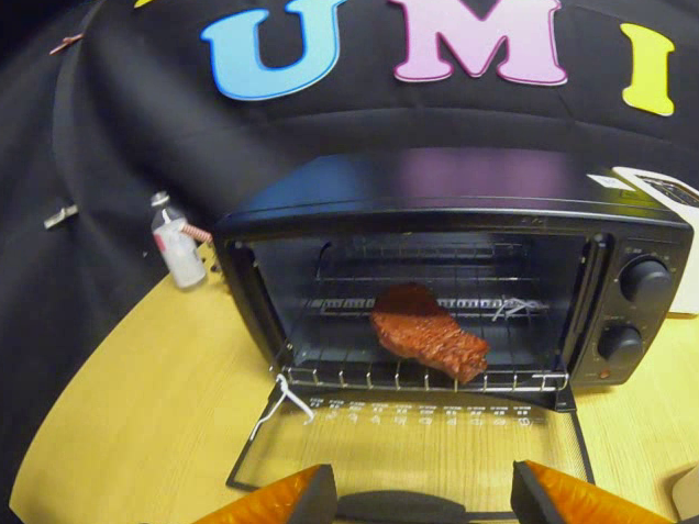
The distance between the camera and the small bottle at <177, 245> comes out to 52.2 cm.
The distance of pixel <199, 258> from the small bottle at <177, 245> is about 5.3 cm.
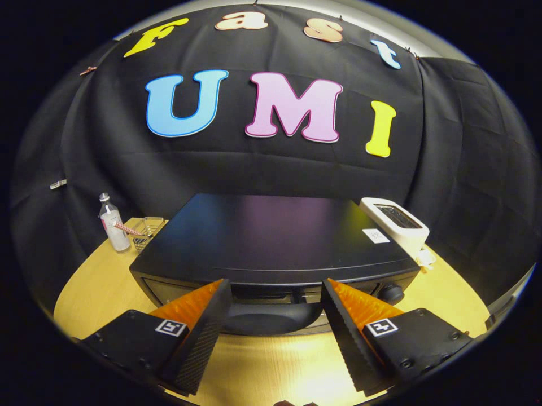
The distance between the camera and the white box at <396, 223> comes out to 33.6 cm.
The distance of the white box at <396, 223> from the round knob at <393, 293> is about 25.2 cm.
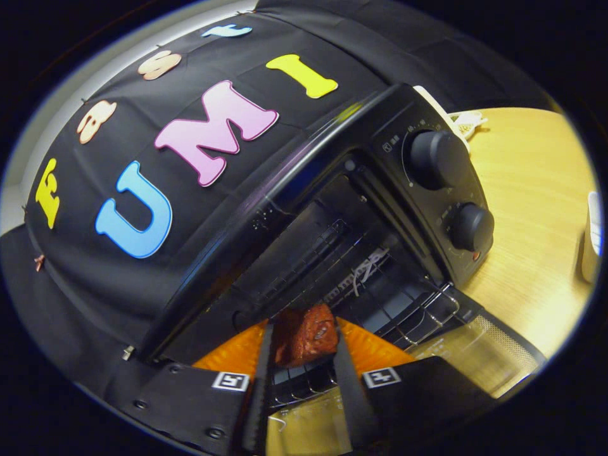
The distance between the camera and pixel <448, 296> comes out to 12.7 cm.
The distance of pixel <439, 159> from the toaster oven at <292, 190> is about 6.9 cm.
